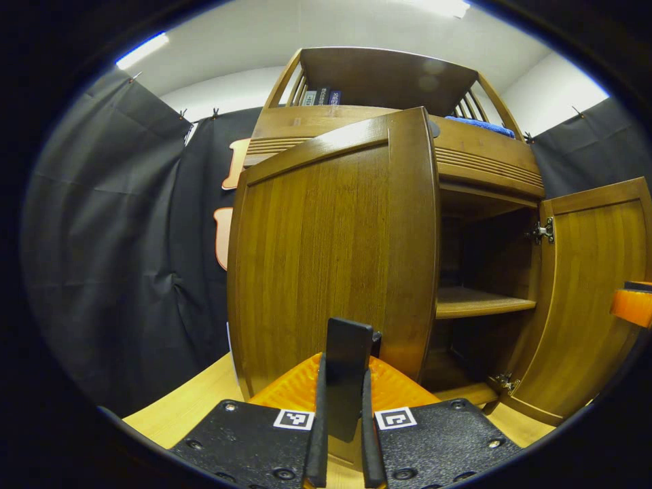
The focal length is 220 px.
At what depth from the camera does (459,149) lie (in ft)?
0.920

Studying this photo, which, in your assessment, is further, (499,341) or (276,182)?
(499,341)

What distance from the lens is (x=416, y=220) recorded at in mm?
129

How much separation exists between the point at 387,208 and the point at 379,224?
1.5 centimetres

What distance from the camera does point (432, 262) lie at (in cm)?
11.9

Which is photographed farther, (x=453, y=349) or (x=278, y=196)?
(x=453, y=349)

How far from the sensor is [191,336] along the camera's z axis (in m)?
0.786

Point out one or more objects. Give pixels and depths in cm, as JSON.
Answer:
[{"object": "dark upright handle", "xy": [348, 352], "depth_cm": 11.0}]

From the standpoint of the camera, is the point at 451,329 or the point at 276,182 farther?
the point at 451,329

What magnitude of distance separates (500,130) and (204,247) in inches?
42.76

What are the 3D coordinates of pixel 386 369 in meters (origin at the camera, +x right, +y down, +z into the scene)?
(0.034, 0.084, 0.105)

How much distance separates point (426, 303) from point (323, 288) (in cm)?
8.8

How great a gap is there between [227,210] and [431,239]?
85.3cm

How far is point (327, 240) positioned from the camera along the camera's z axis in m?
0.182

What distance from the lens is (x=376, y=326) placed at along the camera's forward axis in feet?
0.467

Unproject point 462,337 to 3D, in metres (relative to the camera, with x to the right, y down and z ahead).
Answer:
(0.425, 0.336, 0.530)

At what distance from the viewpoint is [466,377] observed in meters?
0.397

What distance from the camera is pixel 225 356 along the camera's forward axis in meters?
0.652
